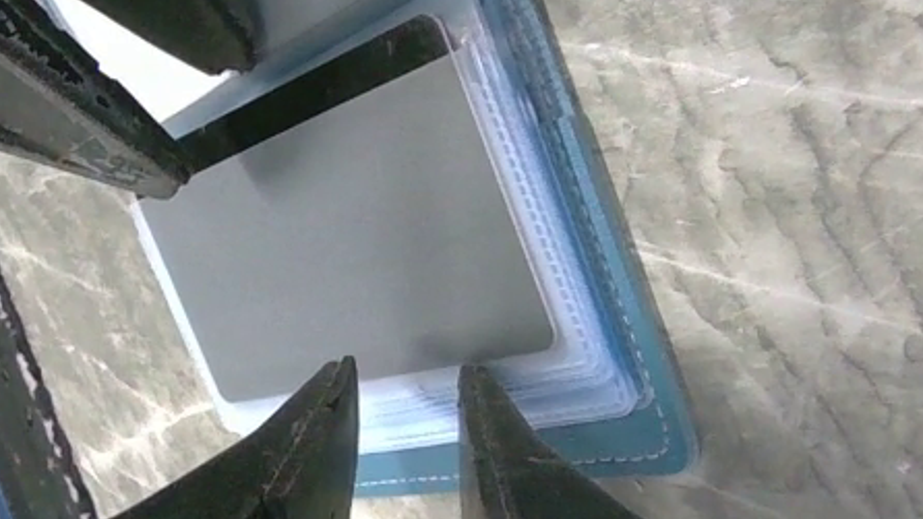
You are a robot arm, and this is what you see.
- the grey card side relative to gripper (left/right): left
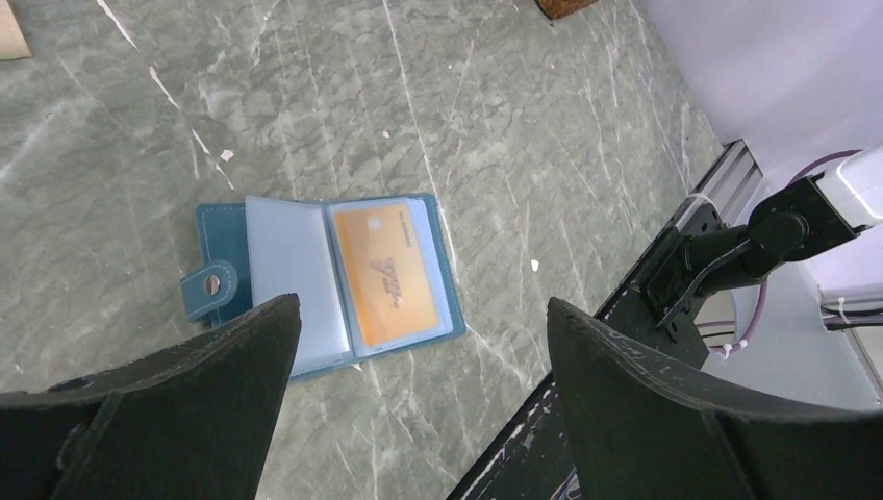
- the wallet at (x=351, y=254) side relative to gripper (left/right): left
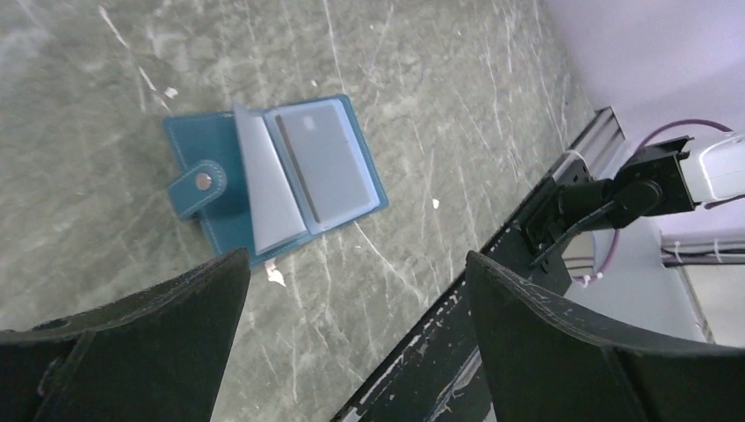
- the wallet side relative to gripper (left/right): left
